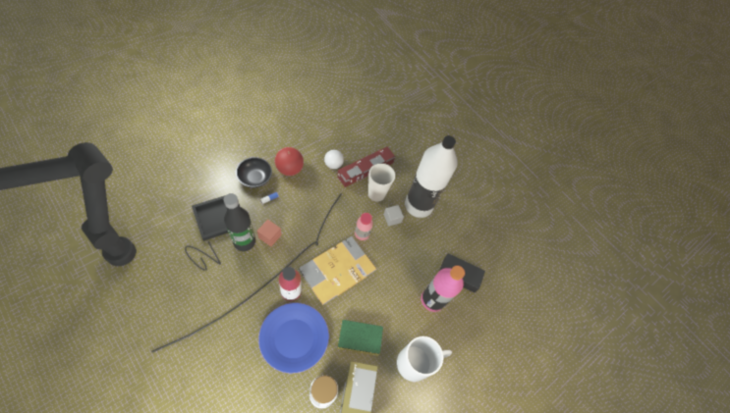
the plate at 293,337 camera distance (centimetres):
103.5
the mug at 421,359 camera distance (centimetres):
104.5
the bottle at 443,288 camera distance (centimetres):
97.9
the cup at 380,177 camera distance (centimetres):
123.6
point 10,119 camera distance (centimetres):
124.4
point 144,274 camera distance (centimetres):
107.2
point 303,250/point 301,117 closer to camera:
point 303,250
